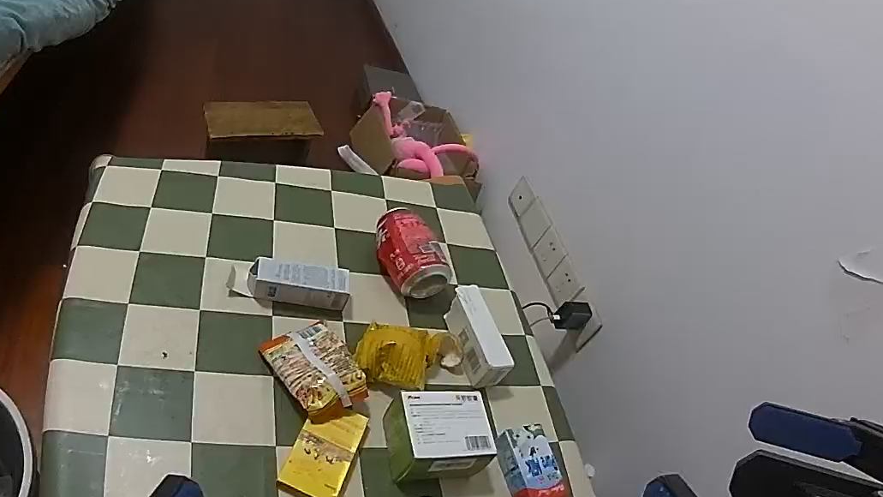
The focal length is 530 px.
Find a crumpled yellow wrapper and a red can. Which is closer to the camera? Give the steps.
Crumpled yellow wrapper: at (396, 354), depth ≈ 53.0 cm
Red can: at (410, 251), depth ≈ 61.3 cm
Compare the depths: 53.0 < 61.3
Closer to the camera: crumpled yellow wrapper
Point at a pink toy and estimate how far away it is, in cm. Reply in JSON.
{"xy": [418, 147], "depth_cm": 129.0}
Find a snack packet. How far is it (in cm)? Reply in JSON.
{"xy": [314, 375], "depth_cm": 49.2}
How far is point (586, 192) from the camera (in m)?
1.028
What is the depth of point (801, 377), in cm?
60.6
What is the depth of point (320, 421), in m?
0.487
